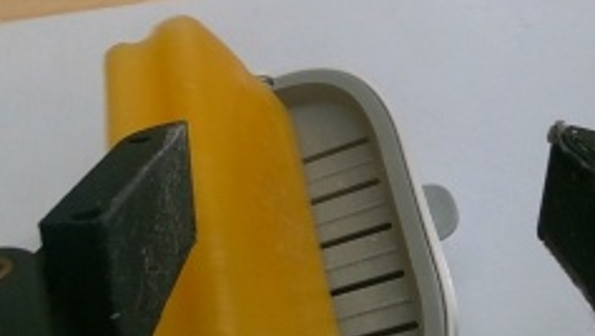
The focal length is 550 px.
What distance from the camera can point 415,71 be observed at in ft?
0.881

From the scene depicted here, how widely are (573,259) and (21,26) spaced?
0.254m

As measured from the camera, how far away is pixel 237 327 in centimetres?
12.8

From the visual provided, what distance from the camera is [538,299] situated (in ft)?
0.724

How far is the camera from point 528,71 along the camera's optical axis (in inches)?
10.85

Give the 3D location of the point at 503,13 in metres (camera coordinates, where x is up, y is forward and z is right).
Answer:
(0.085, 0.292, 0.113)

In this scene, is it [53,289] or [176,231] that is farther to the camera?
[176,231]

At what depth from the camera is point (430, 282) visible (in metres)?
0.172

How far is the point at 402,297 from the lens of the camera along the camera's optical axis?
0.176m

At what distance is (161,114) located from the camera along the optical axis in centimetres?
15.2

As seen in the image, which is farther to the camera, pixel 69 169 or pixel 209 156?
pixel 69 169

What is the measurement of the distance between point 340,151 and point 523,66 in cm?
13.5

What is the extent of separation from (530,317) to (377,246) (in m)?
0.083

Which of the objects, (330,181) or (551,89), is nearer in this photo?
(330,181)

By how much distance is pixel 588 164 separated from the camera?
89mm

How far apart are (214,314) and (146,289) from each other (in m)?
0.043

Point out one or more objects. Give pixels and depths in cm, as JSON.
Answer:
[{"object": "grey slotted dish", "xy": [367, 236], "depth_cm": 18.7}, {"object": "orange sheet", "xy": [229, 287], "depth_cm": 12.8}]

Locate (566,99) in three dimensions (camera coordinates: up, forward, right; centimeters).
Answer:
(3.5, 27.0, 13.8)
